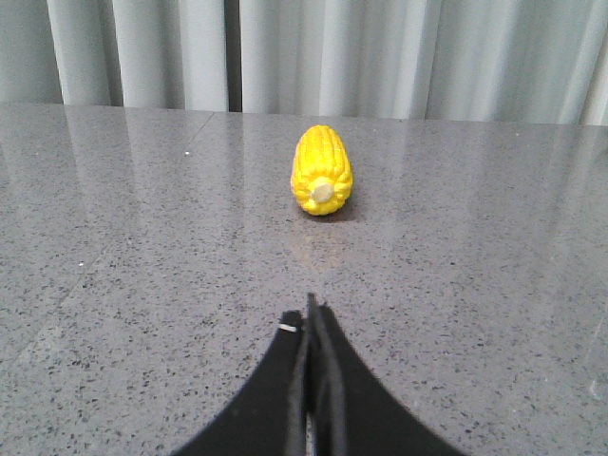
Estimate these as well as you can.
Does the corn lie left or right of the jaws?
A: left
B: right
B
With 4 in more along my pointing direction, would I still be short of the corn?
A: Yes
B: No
A
